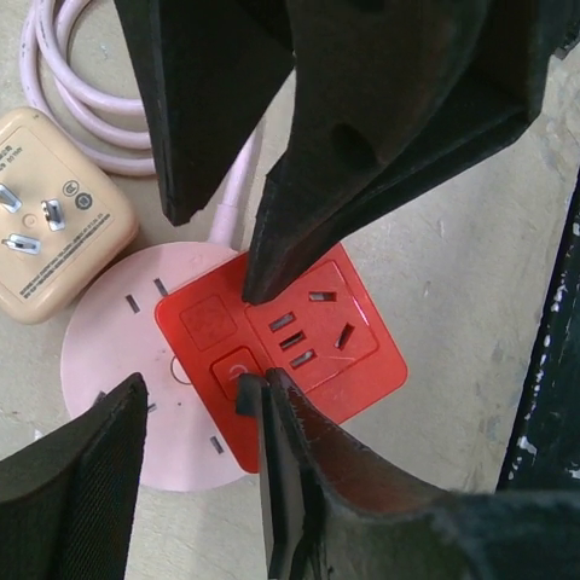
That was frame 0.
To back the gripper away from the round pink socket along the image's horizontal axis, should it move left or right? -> right
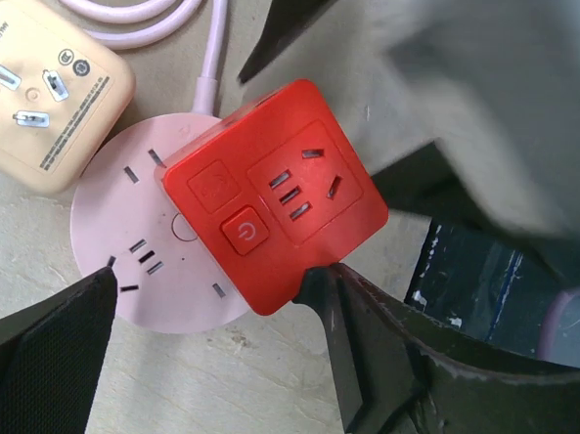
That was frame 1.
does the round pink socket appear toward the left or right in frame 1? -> left
